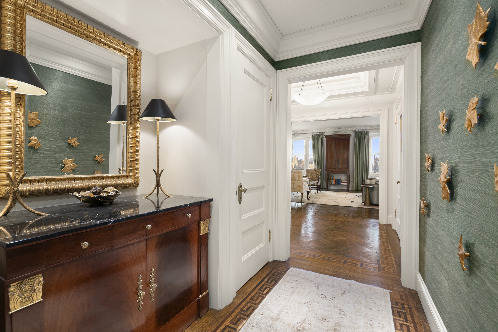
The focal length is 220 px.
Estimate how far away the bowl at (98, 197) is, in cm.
152.5
